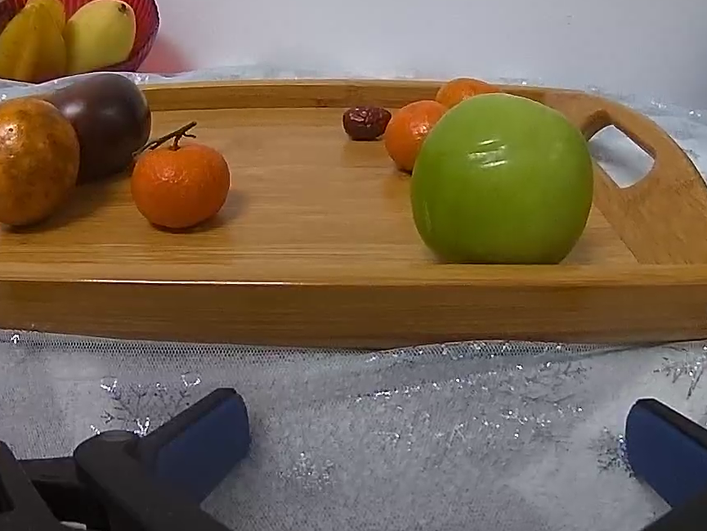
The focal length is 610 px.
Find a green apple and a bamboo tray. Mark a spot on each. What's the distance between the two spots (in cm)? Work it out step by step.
Green apple: pixel (503, 169), depth ≈ 17.3 cm
Bamboo tray: pixel (71, 269), depth ≈ 15.9 cm
Difference in the image plane ≈ 13.2 cm
Depth difference = 17.3 - 15.9 = 1.4 cm
Straight-line distance = √(difference in the image plane² + depth difference²) = √(13.2² + 1.4²) = 13.3 cm
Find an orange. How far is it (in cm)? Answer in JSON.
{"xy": [181, 181], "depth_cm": 21.3}
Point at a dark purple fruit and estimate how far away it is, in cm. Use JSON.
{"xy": [108, 110], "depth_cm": 25.1}
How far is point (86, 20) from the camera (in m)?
0.478
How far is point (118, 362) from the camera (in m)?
0.162
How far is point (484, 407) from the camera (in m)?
0.164
